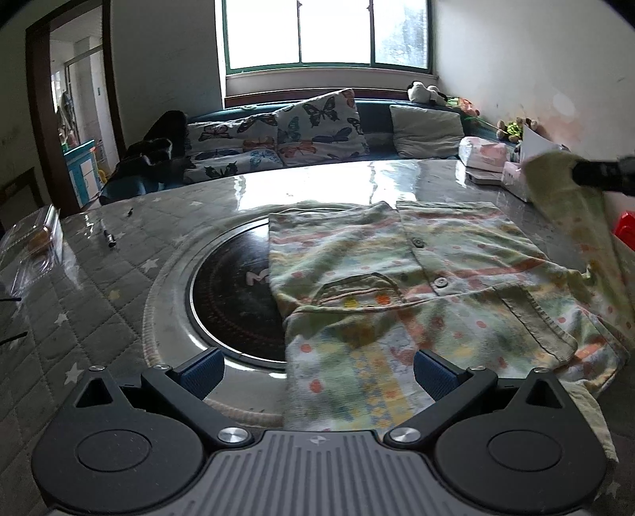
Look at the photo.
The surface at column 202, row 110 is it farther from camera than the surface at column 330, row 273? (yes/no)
yes
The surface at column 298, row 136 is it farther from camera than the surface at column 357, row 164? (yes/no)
yes
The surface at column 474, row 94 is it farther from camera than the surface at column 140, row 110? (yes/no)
yes
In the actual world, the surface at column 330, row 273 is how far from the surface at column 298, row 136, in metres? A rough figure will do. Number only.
1.7
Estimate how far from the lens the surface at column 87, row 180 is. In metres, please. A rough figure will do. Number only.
2.4
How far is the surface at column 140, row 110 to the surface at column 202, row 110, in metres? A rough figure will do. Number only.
0.5
